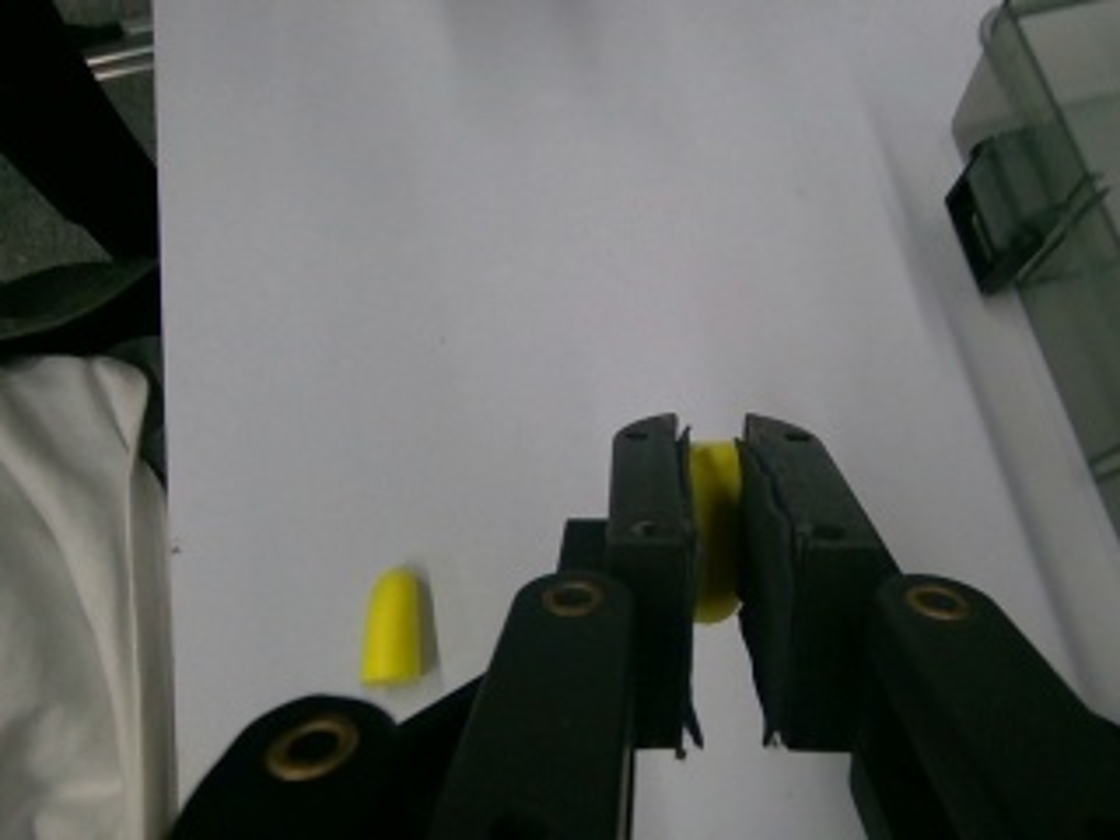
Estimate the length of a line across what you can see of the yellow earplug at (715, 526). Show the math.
Real size ≈ 2.2 cm
Edges: (715, 442), (715, 621)
Apparent size = 621 − 442 = 179 px
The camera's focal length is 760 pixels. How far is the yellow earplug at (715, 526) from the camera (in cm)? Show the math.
Depth = focal length × real size ÷ apparent size = 760 × 2.2 ÷ 179 = 9.3 cm
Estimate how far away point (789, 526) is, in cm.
7.5
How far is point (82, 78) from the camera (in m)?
0.362
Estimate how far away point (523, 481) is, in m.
0.181
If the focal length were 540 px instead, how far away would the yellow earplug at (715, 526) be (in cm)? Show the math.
Depth = focal length × real size ÷ apparent size = 540 × 2.2 ÷ 179 = 6.6 cm
